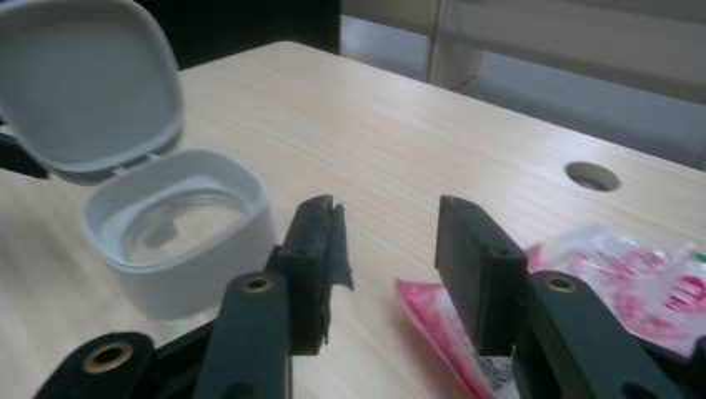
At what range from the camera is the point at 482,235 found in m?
0.080

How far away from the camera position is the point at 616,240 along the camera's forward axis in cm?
21.4

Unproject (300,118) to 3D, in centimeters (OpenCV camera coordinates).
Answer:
(-6.1, -9.8, 43.0)

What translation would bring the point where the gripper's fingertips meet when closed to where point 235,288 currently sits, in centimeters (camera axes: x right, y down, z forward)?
(-3.1, 0.8, -4.5)

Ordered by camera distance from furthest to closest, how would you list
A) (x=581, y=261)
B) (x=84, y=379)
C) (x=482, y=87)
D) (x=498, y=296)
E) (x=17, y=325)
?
(x=482, y=87)
(x=17, y=325)
(x=581, y=261)
(x=498, y=296)
(x=84, y=379)

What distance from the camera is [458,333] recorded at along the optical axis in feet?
0.635

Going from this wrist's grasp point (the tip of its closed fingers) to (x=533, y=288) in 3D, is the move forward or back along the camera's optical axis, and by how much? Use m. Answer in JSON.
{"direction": "back", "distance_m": 0.045}

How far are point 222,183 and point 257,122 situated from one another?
24.6 centimetres

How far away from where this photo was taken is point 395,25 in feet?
5.497

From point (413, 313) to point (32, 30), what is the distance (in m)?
0.227

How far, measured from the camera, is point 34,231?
0.290m

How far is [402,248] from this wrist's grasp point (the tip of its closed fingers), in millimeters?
174

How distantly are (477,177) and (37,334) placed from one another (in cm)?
35.8

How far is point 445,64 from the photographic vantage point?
1.709 m

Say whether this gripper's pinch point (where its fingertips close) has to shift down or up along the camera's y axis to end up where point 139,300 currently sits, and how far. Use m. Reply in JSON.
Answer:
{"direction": "down", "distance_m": 0.035}

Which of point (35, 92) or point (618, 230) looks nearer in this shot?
point (35, 92)

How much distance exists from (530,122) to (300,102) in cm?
28.4

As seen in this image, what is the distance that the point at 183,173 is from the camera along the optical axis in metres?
0.194

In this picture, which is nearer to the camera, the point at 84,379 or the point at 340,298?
the point at 84,379

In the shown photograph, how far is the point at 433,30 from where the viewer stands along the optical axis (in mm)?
1556

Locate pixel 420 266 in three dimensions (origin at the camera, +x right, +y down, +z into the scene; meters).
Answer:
(0.051, 0.049, 0.267)

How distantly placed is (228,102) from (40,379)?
34.4 centimetres

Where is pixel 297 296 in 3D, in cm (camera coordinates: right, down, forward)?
(-1.1, 2.0, 7.4)

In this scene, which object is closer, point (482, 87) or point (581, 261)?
point (581, 261)

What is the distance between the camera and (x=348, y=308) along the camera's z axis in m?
0.241

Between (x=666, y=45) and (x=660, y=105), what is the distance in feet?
2.691

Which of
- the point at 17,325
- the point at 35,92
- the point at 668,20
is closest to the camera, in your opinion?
the point at 35,92
